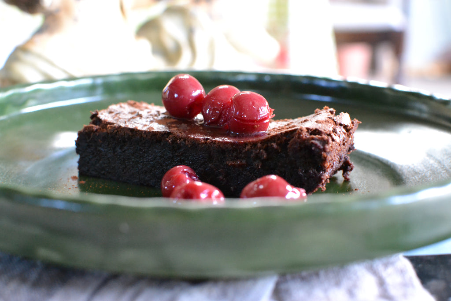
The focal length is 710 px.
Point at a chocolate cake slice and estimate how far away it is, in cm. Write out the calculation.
Location: (213, 148)
Edges: (75, 143), (351, 150)
Apparent size = sqrt((351 - 75)^2 + (150 - 143)^2) = 276 px
Actual size ≈ 12.2 cm
Depth = focal length * actual size / apparent size = 710 * 12.2 / 276 = 31.4 cm
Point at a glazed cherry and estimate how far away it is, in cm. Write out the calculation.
Location: (272, 188)
Edges: (244, 187), (304, 190)
Apparent size = sqrt((304 - 244)^2 + (190 - 187)^2) = 60 px
Actual size ≈ 2.2 cm
Depth = focal length * actual size / apparent size = 710 * 2.2 / 60 = 26.0 cm
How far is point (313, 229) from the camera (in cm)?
21.6
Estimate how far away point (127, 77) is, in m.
0.415
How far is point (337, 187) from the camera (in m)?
0.308
